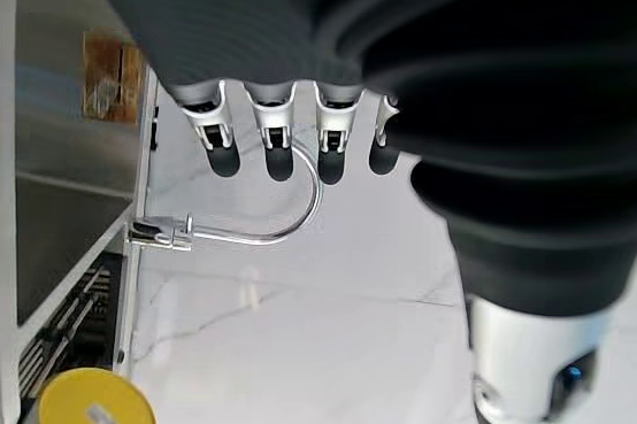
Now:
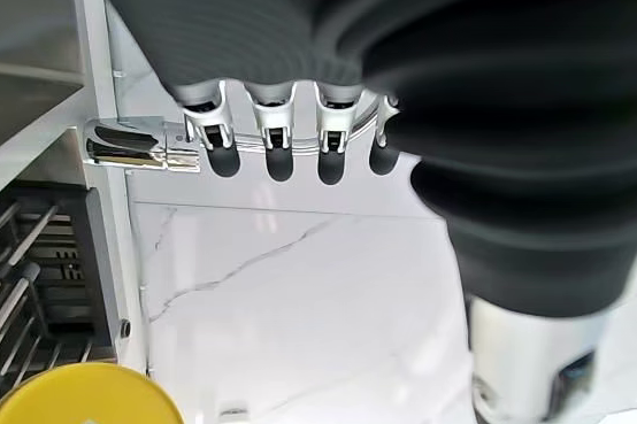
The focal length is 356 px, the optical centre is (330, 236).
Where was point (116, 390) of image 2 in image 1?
[114, 389]
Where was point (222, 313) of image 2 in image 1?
[192, 360]
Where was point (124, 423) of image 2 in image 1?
[117, 410]
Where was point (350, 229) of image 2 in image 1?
[296, 298]
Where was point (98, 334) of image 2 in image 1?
[105, 355]
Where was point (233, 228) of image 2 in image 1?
[209, 291]
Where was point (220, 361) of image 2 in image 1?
[185, 405]
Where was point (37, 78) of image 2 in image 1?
[109, 196]
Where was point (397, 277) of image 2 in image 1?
[334, 340]
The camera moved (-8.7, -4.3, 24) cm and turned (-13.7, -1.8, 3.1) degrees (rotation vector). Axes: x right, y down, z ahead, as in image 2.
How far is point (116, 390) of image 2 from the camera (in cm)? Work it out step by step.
Match in image 1: (114, 389)
Lens distortion: small
With the camera's turn undone = (114, 389) rotated by (13.7, 1.8, -3.1) degrees = (149, 304)
Shift in y = 304 - 390 = -86 px
Pixels from centre = 304 - 236 = 68 px
Depth = (focal length * move down - pixels from centre * move ahead) / shift = (356 * (-4.3) - 68 * 24) / (-86) = (-1530.8 - 1632) / (-86) = -3162.8 / (-86) = 36.8 cm
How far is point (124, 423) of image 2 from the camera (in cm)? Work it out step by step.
Match in image 1: (117, 410)
Lens distortion: small
With the camera's turn undone = (117, 410) rotated by (13.7, 1.8, -3.1) degrees = (155, 322)
Shift in y = 322 - 423 = -101 px
Pixels from centre = 322 - 236 = 86 px
Depth = (focal length * move down - pixels from centre * move ahead) / shift = (356 * (-4.3) - 86 * 24) / (-101) = (-1530.8 - 2064) / (-101) = -3594.8 / (-101) = 35.6 cm
